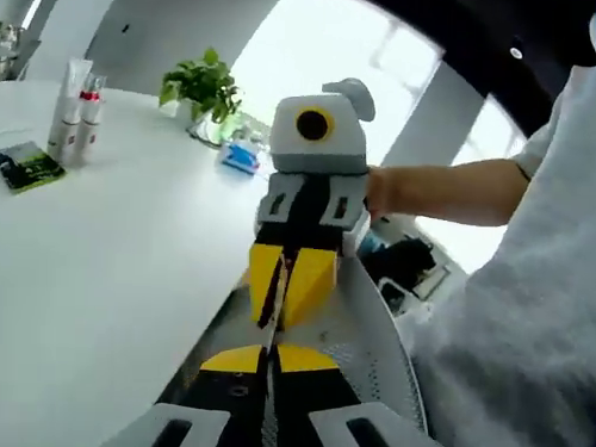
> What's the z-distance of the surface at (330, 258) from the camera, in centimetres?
13 centimetres
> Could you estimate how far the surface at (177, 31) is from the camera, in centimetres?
195 centimetres
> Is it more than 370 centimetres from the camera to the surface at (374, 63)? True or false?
false
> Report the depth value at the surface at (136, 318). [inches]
8 inches
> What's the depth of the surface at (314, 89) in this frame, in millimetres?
2208 millimetres
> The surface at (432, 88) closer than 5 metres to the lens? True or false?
true
